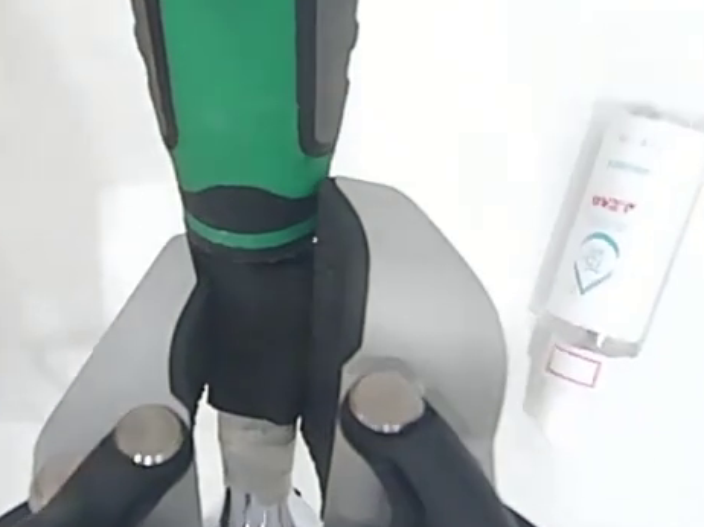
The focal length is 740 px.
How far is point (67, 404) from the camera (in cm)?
9.3
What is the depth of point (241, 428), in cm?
12.2
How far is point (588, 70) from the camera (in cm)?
31.4
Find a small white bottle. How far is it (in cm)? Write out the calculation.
Pixel: (627, 220)
Opposite edges: (547, 433), (664, 112)
Size in the image = sqrt((664 - 547)^2 + (433 - 112)^2) = 342 px
Actual size ≈ 13.5 cm
Distance from the camera = focal length * actual size / size in the image = 740 * 13.5 / 342 = 29.2 cm
